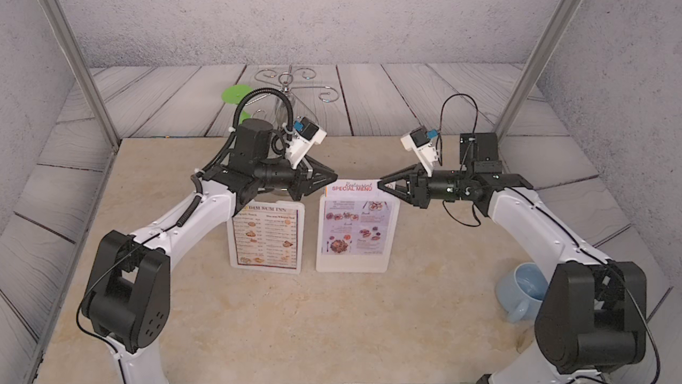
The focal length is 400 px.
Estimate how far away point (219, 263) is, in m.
0.971
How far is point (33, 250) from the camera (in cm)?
85.8
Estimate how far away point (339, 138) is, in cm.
125.6
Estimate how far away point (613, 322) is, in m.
0.459
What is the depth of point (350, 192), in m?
0.830
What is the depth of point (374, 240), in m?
0.899
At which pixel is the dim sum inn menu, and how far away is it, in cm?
(266, 235), 88.3 cm
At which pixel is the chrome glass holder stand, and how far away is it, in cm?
(286, 82), 91.0 cm
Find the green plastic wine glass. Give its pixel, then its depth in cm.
(232, 96), 94.0 cm
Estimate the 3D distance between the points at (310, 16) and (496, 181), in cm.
58.3
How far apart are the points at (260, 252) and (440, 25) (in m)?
0.705
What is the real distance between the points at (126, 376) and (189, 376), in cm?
27.9
